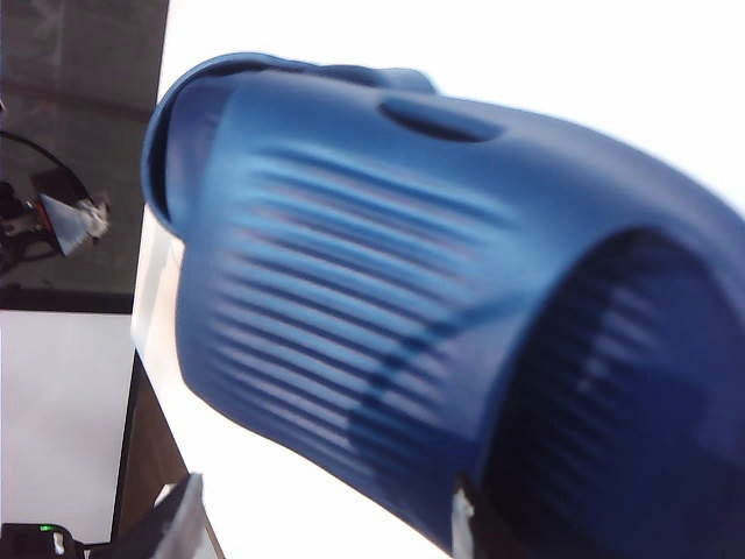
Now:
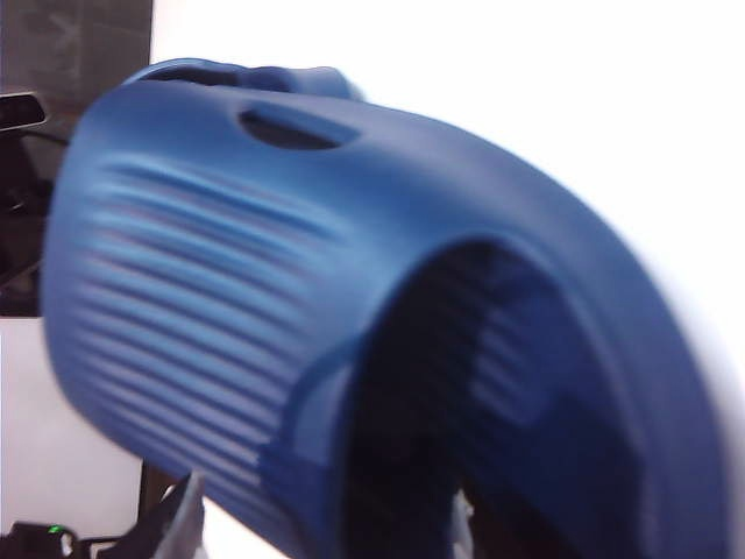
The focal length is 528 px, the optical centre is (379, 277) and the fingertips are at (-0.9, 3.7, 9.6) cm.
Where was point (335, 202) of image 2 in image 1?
[495, 190]
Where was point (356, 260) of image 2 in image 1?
[526, 241]
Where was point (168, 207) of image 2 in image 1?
[325, 190]
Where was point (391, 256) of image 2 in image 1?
[561, 241]
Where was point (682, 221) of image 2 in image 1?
out of view
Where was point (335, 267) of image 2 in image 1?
[504, 249]
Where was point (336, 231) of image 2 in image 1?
[504, 216]
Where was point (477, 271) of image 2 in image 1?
[610, 257]
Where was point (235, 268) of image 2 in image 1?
[394, 248]
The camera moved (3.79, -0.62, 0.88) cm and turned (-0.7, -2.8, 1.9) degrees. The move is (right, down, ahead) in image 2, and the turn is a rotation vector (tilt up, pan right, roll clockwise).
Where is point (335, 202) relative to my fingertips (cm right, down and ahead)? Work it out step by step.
Same point in image 1: (495, 190)
Lens distortion: small
With the camera's turn undone = (495, 190) rotated by (0.7, 2.8, -1.9) degrees = (520, 178)
Shift in x = 520 - 335 = 185 px
Pixels from centre = 520 - 379 = 141 px
Depth = (focal length * move right - pixels from centre * move ahead) / shift = (528 * 3.79 - 141 * 0.88) / 185 = (2001.12 - 124.08) / 185 = 1877.04 / 185 = 10.1 cm
Right of the camera = (x - centre x) * depth / focal length = (335 - 379) * 10.1 / 528 = -0.8 cm
Down from the camera = (y - centre y) * depth / focal length = (202 - 277) * 10.1 / 528 = -1.4 cm
Offset = (right, down, depth) - fingertips = (-0.8, -1.4, 10.1) - (-0.9, 3.7, 9.6) = (0.1, -5.1, 0.5) cm
If I closed now, would that point be between the fingertips? no
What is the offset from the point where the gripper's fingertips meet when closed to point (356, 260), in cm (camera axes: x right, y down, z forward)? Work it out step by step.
Same point in image 1: (526, 241)
Lens distortion: small
With the camera's turn undone = (526, 241) rotated by (0.7, 2.8, -1.9) degrees = (553, 229)
Shift in x = 553 - 356 = 197 px
Pixels from centre = 553 - 379 = 174 px
Depth = (focal length * move right - pixels from centre * move ahead) / shift = (528 * 3.79 - 174 * 0.88) / 197 = (2001.12 - 153.12) / 197 = 1848 / 197 = 9.4 cm
Right of the camera = (x - centre x) * depth / focal length = (356 - 379) * 9.4 / 528 = -0.4 cm
Down from the camera = (y - centre y) * depth / focal length = (260 - 277) * 9.4 / 528 = -0.3 cm
Offset = (right, down, depth) - fingertips = (-0.4, -0.3, 9.4) - (-0.9, 3.7, 9.6) = (0.5, -4.0, -0.2) cm
If I closed now, would that point be between the fingertips? no
